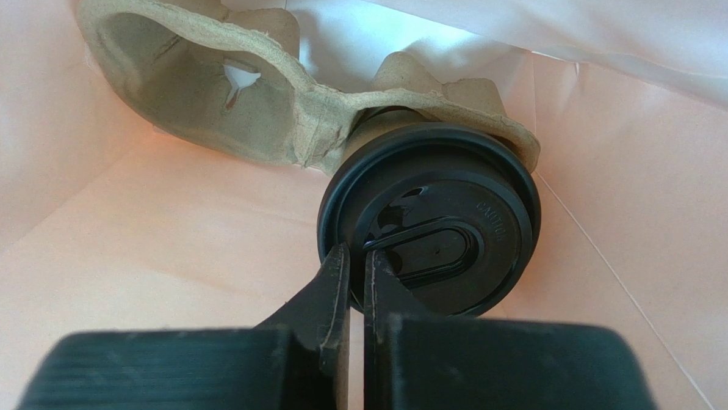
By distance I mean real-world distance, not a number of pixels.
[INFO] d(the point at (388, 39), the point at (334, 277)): 16.6 cm
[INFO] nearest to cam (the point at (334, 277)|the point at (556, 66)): the point at (334, 277)
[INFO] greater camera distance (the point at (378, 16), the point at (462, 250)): the point at (378, 16)
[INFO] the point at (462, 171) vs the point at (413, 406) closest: the point at (413, 406)
